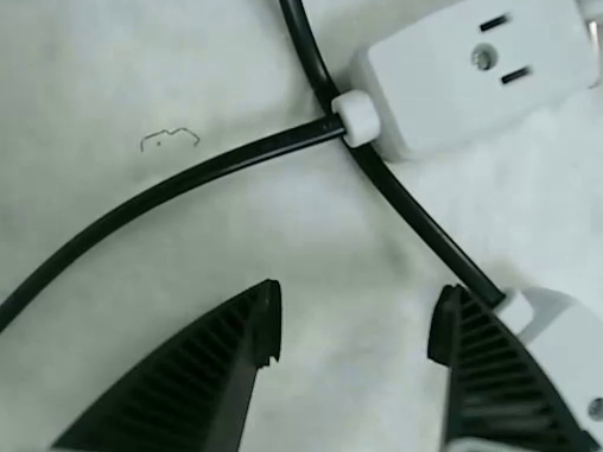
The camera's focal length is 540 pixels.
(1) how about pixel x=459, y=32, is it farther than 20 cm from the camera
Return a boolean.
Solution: False
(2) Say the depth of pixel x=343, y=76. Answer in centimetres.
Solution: Around 13.5 cm
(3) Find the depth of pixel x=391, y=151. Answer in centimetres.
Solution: Around 12.3 cm
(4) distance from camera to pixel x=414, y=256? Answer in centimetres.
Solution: Around 14.0 cm
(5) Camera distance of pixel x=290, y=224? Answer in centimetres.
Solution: Around 13.6 cm
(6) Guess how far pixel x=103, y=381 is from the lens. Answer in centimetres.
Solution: Around 13.4 cm
